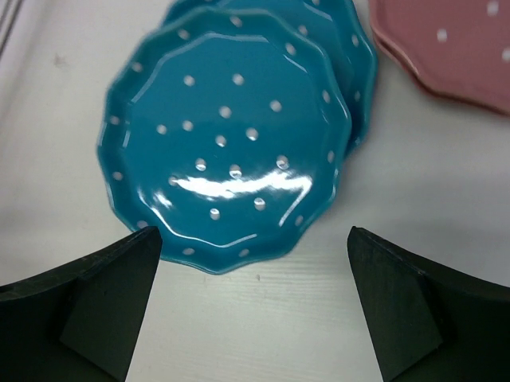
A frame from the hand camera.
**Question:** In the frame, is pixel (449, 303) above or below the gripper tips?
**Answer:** below

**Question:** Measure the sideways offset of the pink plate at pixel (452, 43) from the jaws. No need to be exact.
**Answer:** 12 cm right

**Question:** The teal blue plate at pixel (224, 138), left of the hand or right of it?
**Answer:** left

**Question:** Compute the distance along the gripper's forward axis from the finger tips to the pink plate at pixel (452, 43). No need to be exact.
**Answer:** 11 cm

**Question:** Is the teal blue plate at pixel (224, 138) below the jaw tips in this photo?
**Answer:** no

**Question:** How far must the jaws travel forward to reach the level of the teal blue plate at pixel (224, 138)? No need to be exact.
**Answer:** 10 cm

